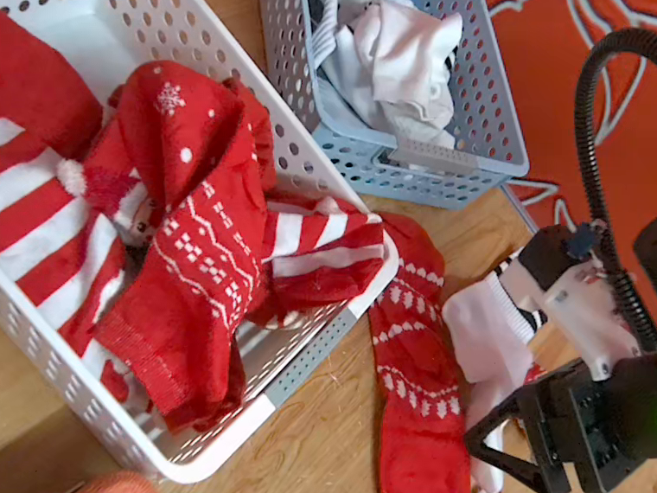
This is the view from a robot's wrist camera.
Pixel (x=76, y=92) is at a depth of 0.358 m.
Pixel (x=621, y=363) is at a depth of 0.358 m.
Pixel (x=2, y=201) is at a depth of 0.296 m.
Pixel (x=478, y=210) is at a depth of 0.598 m.
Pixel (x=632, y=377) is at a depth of 0.349 m.
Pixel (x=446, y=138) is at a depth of 0.497 m.
